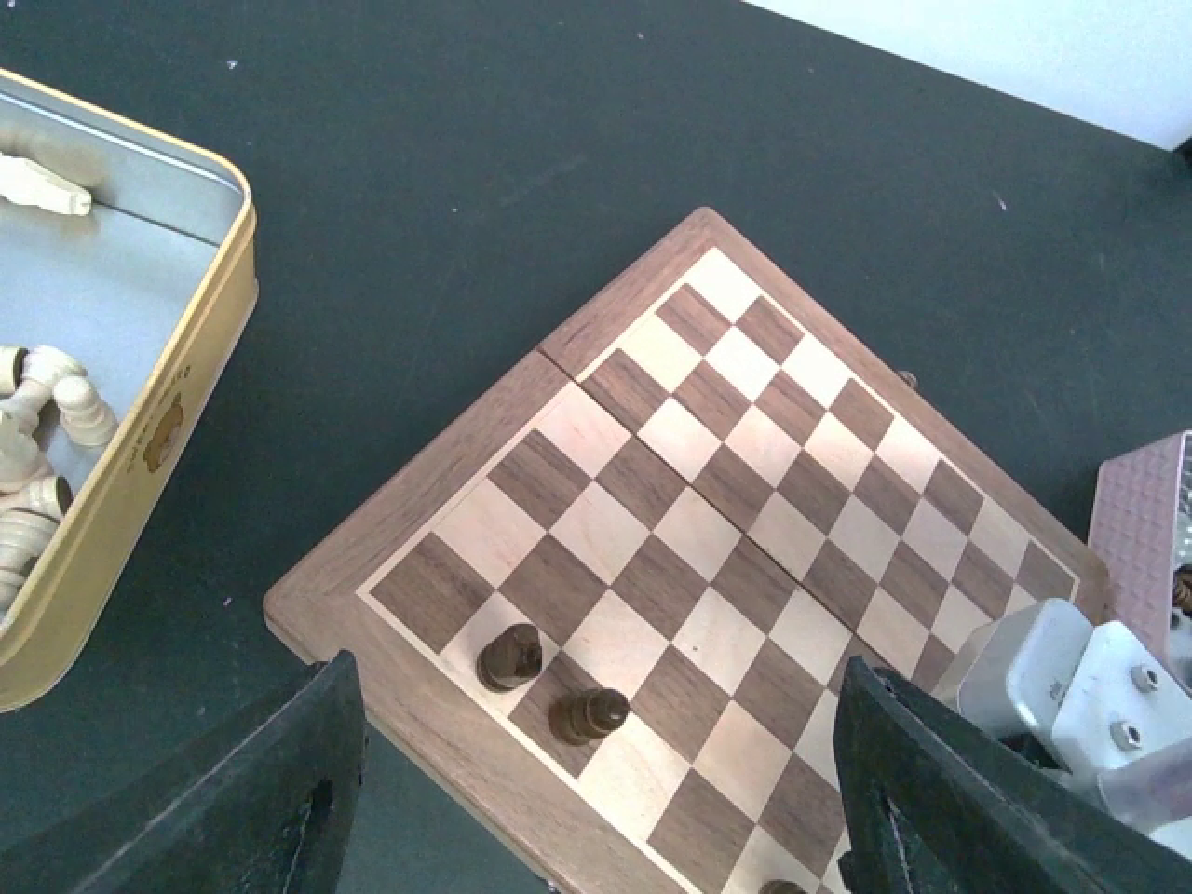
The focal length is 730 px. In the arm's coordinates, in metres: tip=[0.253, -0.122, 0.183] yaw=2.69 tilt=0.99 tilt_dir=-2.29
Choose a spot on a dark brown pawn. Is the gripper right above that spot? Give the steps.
Dark brown pawn: at (511, 660)
Where the gripper would land: (403, 784)
Offset right in the picture ≈ 0.018 m
Offset up in the picture ≈ 0.031 m
Picture right, in the arm's axes = (cos(yaw), sin(yaw)) = (cos(2.69), sin(2.69)) = (-0.900, 0.436)
Picture up, in the arm's axes = (-sin(yaw), cos(yaw)) = (-0.436, -0.900)
Move = offset right × picture right + offset up × picture up = 0.018 × (-0.900, 0.436) + 0.031 × (-0.436, -0.900) = (-0.030, -0.020) m
Goal = tip + move = (0.253, -0.122) + (-0.030, -0.020) = (0.223, -0.142) m
Distance to move = √((-0.030)² + (-0.020)²) = 0.036 m
Lined up (within 0.02 m)? 0.036 ≥ 0.02, so no
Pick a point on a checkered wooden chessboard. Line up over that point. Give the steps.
Checkered wooden chessboard: at (714, 520)
Where the gripper would land: (403, 784)
Offset right in the picture ≈ 0.107 m
Offset up in the picture ≈ 0.102 m
Picture right, in the arm's axes = (cos(yaw), sin(yaw)) = (cos(2.69), sin(2.69)) = (-0.900, 0.436)
Picture up, in the arm's axes = (-sin(yaw), cos(yaw)) = (-0.436, -0.900)
Move = offset right × picture right + offset up × picture up = 0.107 × (-0.900, 0.436) + 0.102 × (-0.436, -0.900) = (-0.141, -0.045) m
Goal = tip + move = (0.253, -0.122) + (-0.141, -0.045) = (0.112, -0.167) m
Distance to move = √((-0.141)² + (-0.045)²) = 0.148 m
Lined up before moving (within 0.02 m)? 0.148 ≥ 0.02, so no
